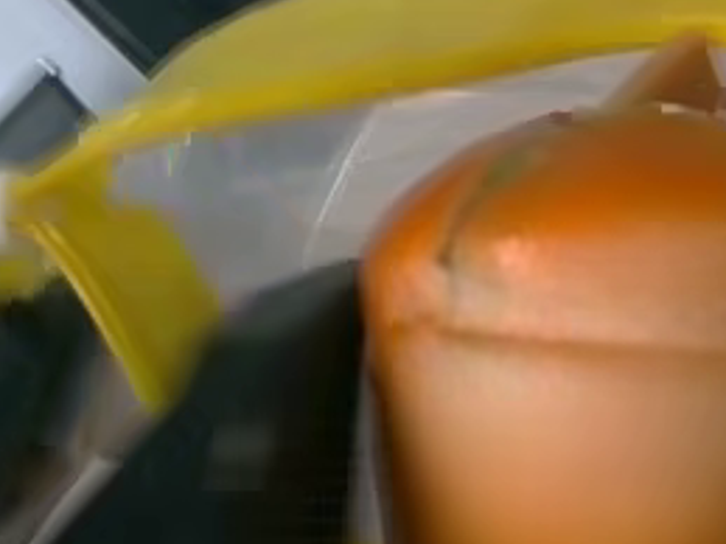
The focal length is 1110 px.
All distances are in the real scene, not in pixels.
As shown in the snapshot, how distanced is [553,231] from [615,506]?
0.067 ft

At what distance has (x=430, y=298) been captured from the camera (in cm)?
8.5

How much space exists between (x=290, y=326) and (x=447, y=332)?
0.041ft

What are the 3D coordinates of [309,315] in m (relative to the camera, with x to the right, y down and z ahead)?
(-0.004, 0.003, 0.090)

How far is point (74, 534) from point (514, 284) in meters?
0.033

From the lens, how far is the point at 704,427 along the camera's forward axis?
0.077 metres

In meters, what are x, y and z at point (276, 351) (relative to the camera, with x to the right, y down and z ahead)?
(-0.006, 0.006, 0.085)

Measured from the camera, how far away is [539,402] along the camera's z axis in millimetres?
81

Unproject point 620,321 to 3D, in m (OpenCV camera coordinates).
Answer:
(0.018, 0.004, 0.077)

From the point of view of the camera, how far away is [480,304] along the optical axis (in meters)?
0.082

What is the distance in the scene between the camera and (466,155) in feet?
0.308

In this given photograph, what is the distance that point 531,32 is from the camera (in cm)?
9.9

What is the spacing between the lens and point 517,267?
80mm

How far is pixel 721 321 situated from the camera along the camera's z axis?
0.248ft

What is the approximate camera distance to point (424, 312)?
85 mm
